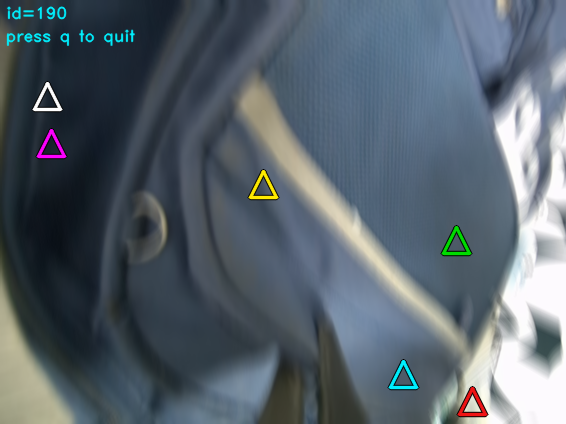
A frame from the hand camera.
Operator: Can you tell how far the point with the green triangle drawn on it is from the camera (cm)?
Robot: The estimated depth of the point with the green triangle drawn on it from the camera is 13.3 cm.
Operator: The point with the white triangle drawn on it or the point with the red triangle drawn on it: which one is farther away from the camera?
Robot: Of the two, the point with the white triangle drawn on it and the point with the red triangle drawn on it, the farther is the point with the red triangle drawn on it.
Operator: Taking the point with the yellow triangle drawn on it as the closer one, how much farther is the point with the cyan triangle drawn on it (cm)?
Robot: Taking the point with the yellow triangle drawn on it as the reference, the point with the cyan triangle drawn on it is farther away by 6.0 cm.
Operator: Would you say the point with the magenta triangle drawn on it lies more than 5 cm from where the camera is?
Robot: Yes.
